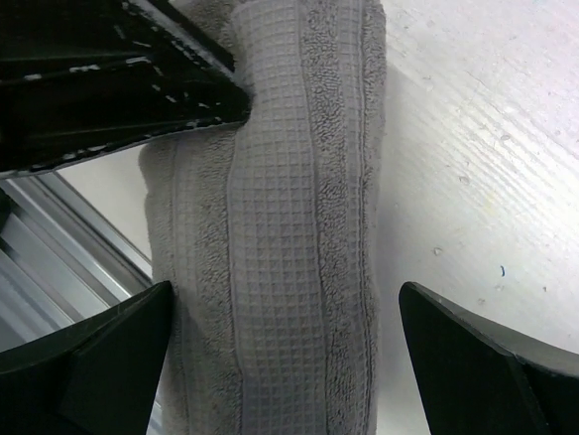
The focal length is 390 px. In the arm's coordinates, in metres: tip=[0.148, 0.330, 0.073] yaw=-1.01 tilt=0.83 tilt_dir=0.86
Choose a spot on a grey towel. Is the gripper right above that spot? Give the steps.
Grey towel: pixel (261, 208)
Spot straight below the gripper: (286, 291)
Gap right in the image ≈ -0.001 m
Gap up in the image ≈ 0.032 m
Image right, in the arm's axes = (cos(yaw), sin(yaw)) = (cos(-1.01), sin(-1.01)) = (0.532, -0.847)
Image up, in the arm's axes = (-sin(yaw), cos(yaw)) = (0.847, 0.532)
Move = gap right × image right + gap up × image up = -0.001 × (0.532, -0.847) + 0.032 × (0.847, 0.532) = (0.027, 0.018) m
Goal = tip + move = (0.148, 0.330) + (0.027, 0.018) = (0.175, 0.348) m
Length of the move = √(0.027² + 0.018²) = 0.032 m
Lined up (within 0.02 m)? 0.032 ≥ 0.02, so no
